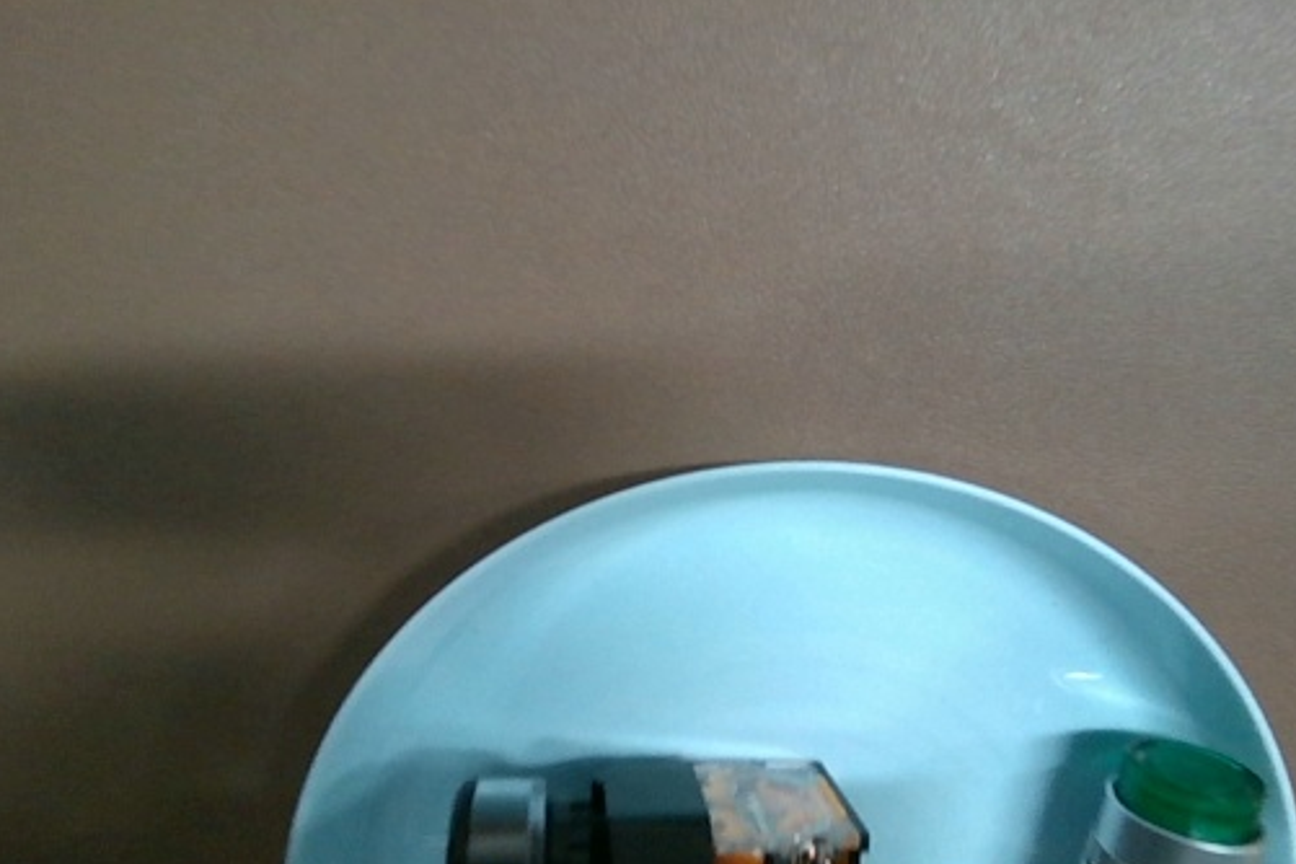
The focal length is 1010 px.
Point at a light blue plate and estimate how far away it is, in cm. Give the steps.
Pixel: (904, 627)
Edge pixels: (301, 803), (1292, 803)
Span in pixels = 1292 − 301 = 991 px
True span ≈ 17.3 cm
Depth = focal length × true span / span in pixels = 1010 × 17.3 / 991 = 17.6 cm
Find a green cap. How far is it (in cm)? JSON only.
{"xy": [1201, 795], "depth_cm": 16.7}
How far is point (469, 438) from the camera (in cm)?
17.5
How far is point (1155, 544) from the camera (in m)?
0.18
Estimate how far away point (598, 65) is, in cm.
15.9
